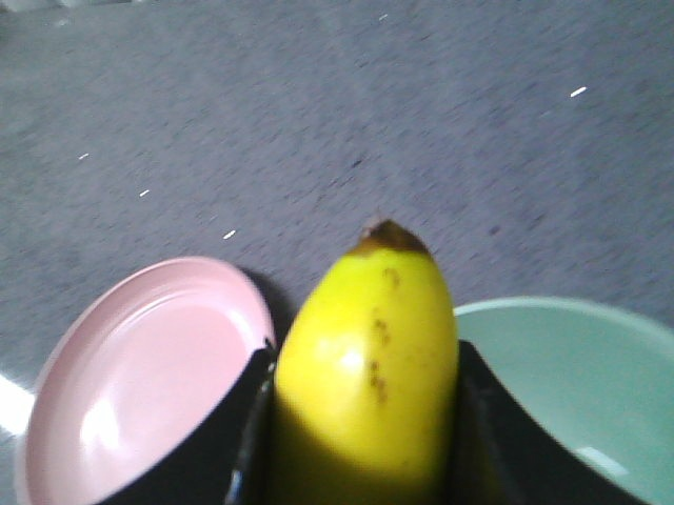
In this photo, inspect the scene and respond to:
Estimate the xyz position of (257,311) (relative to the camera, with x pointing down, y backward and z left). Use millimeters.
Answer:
(49, -359, 58)

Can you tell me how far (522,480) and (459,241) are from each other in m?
0.290

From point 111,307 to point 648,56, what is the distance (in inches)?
17.43

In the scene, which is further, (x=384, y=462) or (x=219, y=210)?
(x=219, y=210)

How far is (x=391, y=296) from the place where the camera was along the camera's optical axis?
3.65 inches

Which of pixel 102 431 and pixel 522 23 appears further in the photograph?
pixel 522 23

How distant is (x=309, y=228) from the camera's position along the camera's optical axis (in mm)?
403

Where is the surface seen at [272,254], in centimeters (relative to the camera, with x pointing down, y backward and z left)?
(1.0, -40.5, 5.4)

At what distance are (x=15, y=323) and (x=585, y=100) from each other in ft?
1.694

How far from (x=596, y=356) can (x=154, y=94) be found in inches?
20.86

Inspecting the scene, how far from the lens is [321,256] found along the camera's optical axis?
15.19 inches

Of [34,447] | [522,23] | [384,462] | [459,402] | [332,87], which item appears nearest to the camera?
[384,462]

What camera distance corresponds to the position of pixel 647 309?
28.8 centimetres

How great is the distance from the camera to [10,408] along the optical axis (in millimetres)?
428

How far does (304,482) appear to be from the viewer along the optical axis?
67mm

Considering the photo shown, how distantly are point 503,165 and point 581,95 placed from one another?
7.6 centimetres

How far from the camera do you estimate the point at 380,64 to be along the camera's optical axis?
466mm

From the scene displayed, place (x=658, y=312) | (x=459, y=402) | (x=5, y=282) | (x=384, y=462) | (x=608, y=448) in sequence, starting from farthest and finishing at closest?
(x=5, y=282) > (x=658, y=312) > (x=608, y=448) > (x=459, y=402) > (x=384, y=462)

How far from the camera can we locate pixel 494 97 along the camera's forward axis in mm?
399

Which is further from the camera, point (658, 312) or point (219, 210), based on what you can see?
point (219, 210)

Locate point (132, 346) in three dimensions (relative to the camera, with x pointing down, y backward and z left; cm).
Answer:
(8.2, -40.6, 16.4)

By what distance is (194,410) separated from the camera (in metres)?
0.358

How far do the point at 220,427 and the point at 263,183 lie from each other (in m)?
0.379
